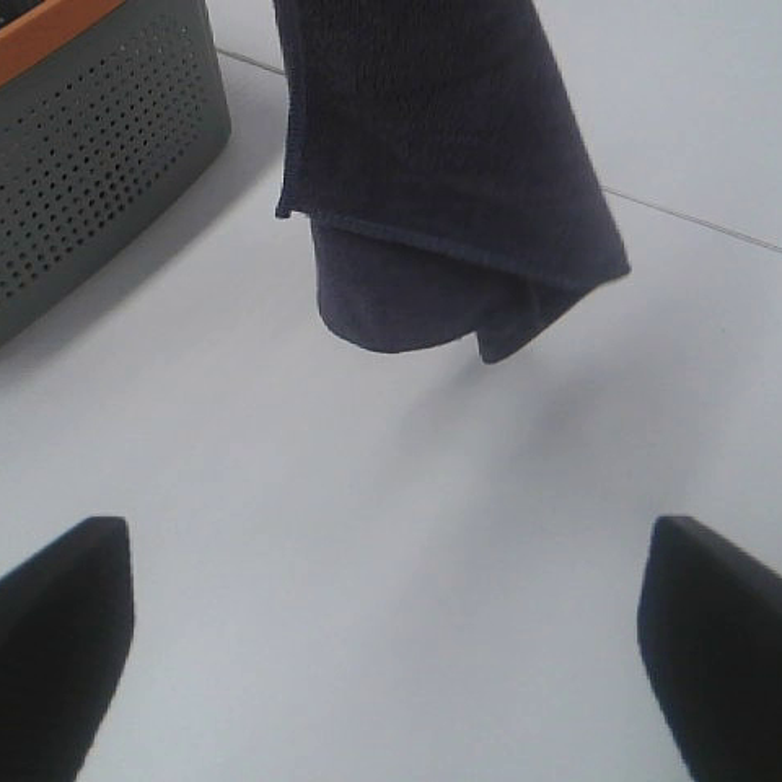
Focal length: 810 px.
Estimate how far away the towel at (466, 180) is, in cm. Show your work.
True size ≈ 12.8 cm
Opposite edges: (284, 182), (596, 179)
Size in pixels = √((596 - 284)² + (182 - 179)²) = 312 px
Depth = focal length · true size / size in pixels = 810 · 12.8 / 312 = 33.2 cm
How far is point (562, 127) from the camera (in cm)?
31.3
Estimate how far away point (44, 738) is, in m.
0.093
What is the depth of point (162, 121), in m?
0.615
